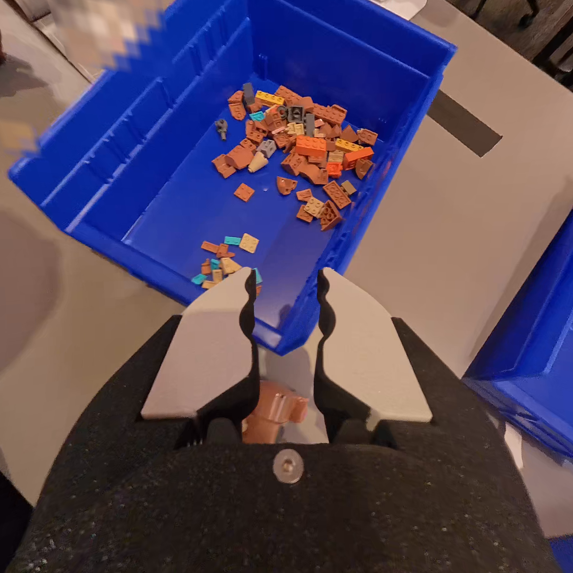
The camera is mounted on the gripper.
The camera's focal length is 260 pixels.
### Would you say the spot at pixel x=570, y=252 lies more than 430 millimetres from where the camera is? Yes or no?
No

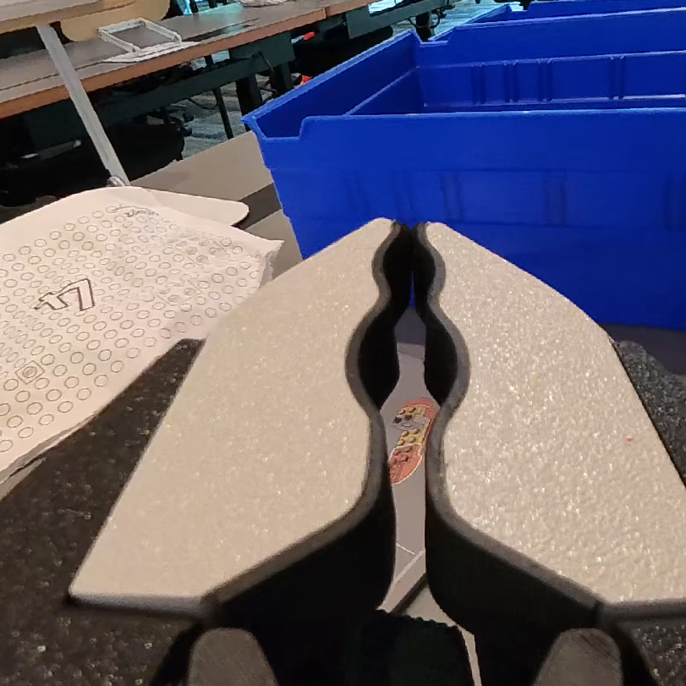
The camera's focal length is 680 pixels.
### Would you say the spot at pixel x=293, y=626 lies more than 200 millimetres from where the camera is? Yes or no?
No

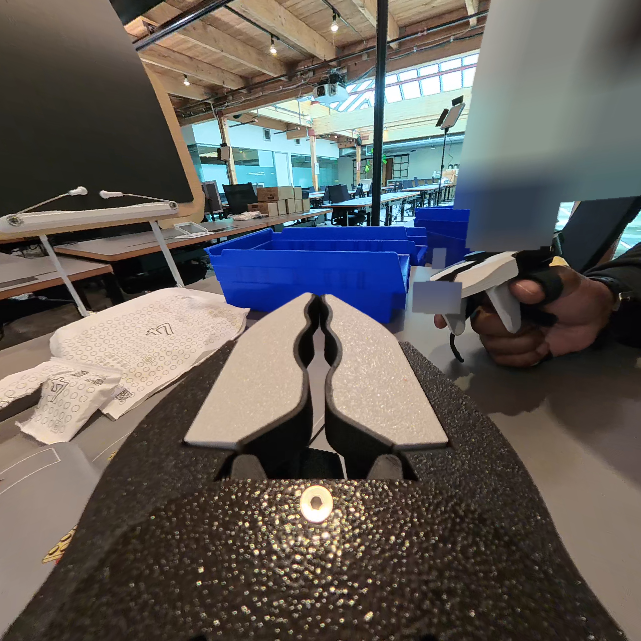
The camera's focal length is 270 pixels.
### Would you say the spot at pixel x=391, y=340 lies more than 40 millimetres from where the camera is? Yes or no?
Yes

